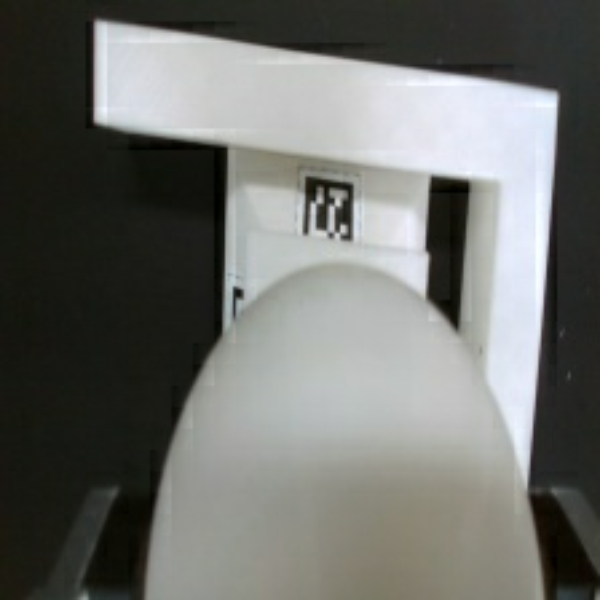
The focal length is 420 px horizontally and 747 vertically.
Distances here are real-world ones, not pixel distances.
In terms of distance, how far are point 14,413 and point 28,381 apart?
0.037ft

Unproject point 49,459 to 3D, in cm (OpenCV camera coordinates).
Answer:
(-11.9, 4.3, 19.8)

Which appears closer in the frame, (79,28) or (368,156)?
(368,156)

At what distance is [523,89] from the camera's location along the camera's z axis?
156 millimetres

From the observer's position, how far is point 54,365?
194 mm

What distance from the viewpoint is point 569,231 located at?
7.55 inches

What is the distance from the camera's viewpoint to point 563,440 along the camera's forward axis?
0.20 metres

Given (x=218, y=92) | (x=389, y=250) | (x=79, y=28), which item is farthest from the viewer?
(x=79, y=28)

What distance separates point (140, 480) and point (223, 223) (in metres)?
0.08

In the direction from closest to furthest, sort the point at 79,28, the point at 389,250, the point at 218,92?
the point at 389,250, the point at 218,92, the point at 79,28

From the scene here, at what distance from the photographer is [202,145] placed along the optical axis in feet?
0.61

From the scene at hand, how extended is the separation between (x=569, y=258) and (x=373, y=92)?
10.7 cm

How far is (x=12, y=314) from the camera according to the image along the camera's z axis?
192 mm

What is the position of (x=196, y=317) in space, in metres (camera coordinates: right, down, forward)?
(-0.049, 0.006, 0.193)

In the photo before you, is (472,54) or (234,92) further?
(472,54)

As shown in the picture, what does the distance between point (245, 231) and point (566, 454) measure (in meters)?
0.16

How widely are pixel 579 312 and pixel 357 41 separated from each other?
0.12m

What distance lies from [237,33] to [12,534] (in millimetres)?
169

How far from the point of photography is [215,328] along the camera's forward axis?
19.4cm

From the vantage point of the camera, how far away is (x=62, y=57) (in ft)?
0.60

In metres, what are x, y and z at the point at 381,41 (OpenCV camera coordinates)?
(0.034, -0.062, 0.184)

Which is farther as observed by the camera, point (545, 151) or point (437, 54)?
point (437, 54)

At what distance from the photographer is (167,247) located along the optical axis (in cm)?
19.0
